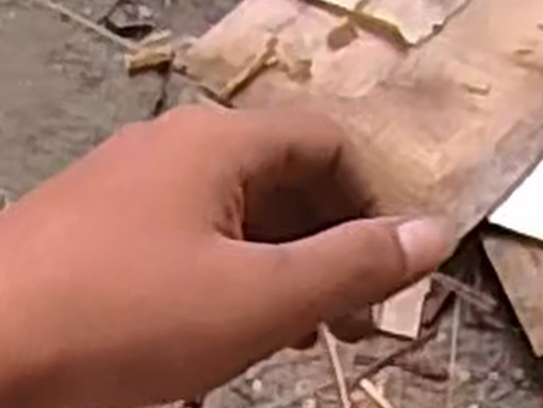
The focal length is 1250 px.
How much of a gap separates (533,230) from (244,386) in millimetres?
256

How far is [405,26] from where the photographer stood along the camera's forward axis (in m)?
1.137

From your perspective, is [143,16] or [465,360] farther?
[143,16]

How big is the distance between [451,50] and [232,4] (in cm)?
23.4

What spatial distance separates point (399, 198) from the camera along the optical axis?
3.367 ft

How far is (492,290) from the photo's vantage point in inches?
39.86

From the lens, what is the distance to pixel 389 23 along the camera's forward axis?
1138mm

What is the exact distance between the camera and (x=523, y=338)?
0.991 m

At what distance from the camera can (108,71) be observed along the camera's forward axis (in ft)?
3.788

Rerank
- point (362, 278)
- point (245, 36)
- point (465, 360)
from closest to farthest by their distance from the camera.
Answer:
point (362, 278) < point (465, 360) < point (245, 36)

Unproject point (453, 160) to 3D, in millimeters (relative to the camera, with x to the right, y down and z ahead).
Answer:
(147, -36, 1042)

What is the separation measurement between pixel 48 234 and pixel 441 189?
774mm

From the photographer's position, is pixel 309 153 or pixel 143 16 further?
pixel 143 16

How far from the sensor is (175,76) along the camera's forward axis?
1.158 metres

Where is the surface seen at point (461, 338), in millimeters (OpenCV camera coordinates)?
(147, 104, 995)

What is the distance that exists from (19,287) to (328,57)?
87.9 centimetres

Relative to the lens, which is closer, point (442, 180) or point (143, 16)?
point (442, 180)

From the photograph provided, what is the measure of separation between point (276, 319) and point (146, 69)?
89.1 cm

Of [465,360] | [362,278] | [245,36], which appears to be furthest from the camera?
[245,36]

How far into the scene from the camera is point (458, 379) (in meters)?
0.973

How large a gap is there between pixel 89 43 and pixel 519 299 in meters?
0.464

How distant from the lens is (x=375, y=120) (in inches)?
42.37

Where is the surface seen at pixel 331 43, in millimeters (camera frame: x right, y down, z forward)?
(53, -144, 1132)
